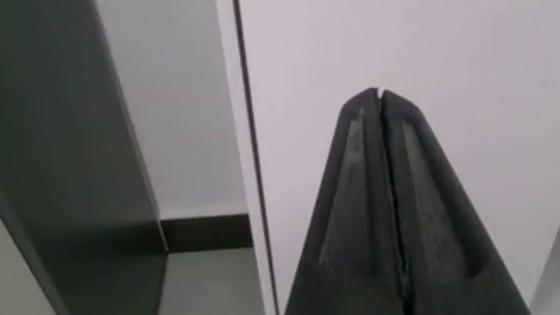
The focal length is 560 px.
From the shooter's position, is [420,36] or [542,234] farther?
[542,234]

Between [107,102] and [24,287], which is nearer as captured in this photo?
[24,287]

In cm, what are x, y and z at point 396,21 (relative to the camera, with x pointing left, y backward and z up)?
(-6.4, -30.1, 7.5)

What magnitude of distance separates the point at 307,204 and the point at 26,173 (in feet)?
0.692

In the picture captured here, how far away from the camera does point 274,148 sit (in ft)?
1.194

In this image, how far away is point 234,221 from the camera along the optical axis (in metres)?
0.815

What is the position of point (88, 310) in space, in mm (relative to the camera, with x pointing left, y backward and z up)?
(178, -546, -143)

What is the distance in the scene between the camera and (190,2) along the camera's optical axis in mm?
587

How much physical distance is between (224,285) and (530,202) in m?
0.503

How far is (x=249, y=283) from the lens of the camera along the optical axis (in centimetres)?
80.7

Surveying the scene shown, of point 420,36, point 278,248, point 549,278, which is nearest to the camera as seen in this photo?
point 420,36

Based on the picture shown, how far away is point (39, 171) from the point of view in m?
0.457

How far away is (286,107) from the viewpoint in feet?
1.118

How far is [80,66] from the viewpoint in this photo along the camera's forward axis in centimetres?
54.3

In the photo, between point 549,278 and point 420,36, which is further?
point 549,278

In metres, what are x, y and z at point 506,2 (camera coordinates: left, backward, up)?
(-0.125, -0.296, 0.086)

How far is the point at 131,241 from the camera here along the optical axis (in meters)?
0.678

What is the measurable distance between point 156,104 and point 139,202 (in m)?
0.131

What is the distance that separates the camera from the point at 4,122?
0.406m

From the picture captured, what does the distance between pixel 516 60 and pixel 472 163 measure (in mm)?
87

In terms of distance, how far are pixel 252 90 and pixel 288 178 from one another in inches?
3.06

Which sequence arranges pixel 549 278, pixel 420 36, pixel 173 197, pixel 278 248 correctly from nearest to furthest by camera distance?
pixel 420 36 → pixel 278 248 → pixel 549 278 → pixel 173 197

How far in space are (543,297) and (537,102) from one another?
1.105ft
